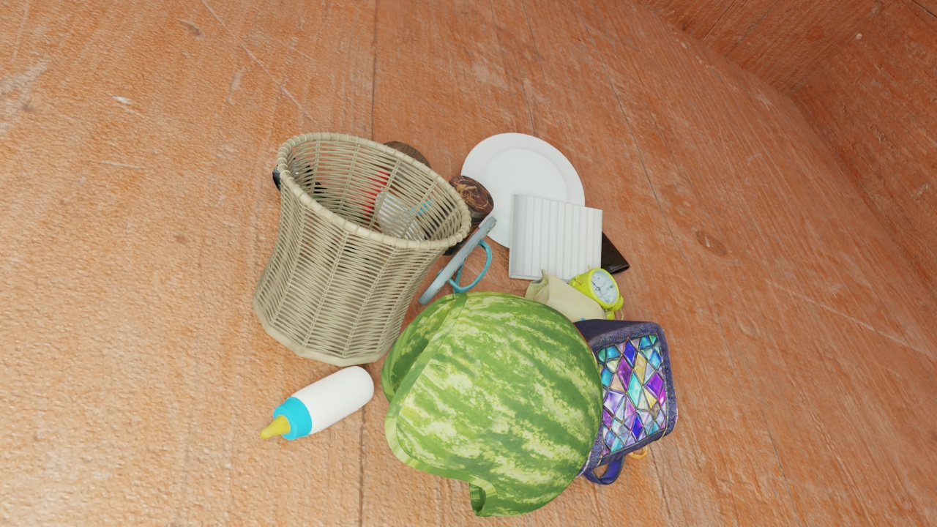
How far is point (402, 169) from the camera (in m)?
1.126
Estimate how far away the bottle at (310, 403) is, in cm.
74.9
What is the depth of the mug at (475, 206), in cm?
108.2
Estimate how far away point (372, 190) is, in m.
1.038
